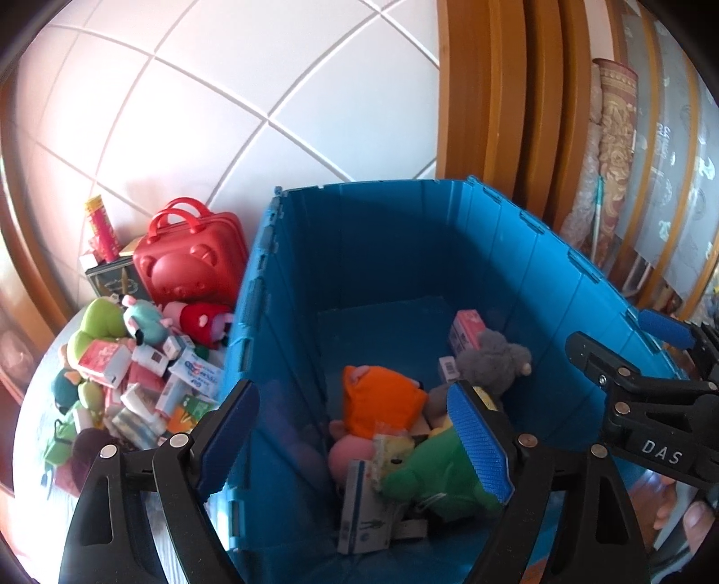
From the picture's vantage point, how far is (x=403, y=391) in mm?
361

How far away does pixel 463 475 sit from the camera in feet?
0.732

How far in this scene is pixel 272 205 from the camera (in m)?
0.391

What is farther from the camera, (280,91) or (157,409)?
(280,91)

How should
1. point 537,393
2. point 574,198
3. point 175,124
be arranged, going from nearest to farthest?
point 537,393 → point 175,124 → point 574,198

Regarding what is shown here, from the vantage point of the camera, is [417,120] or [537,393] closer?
[537,393]

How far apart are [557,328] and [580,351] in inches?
10.23

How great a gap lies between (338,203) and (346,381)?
1.077 ft

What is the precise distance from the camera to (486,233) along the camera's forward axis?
0.464m

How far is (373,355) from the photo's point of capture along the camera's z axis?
0.553m

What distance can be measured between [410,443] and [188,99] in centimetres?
87.4

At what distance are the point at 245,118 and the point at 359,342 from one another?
62.4 cm

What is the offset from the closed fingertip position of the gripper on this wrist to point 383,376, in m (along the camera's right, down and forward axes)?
(0.039, 0.060, 0.237)

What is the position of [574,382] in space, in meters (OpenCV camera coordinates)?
(0.294, 0.100, 0.272)

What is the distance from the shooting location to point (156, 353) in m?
0.447

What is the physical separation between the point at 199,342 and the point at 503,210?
648mm

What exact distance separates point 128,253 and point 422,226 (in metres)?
0.800

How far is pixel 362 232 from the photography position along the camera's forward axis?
54.7 cm

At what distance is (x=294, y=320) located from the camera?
1.134 ft

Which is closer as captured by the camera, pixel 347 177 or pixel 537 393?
pixel 537 393

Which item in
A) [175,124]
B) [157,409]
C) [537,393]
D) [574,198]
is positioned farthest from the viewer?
[574,198]

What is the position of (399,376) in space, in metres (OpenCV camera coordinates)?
(0.062, 0.096, 0.373)

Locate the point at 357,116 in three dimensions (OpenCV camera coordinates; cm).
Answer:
(0.8, -48.9, 58.8)

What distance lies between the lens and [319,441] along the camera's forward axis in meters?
0.316

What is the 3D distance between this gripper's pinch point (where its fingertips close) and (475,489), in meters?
0.210

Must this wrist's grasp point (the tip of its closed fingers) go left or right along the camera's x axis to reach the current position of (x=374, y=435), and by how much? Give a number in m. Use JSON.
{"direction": "right", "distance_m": 0.025}

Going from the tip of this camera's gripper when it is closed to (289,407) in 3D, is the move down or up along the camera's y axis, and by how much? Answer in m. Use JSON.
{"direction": "down", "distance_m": 0.056}
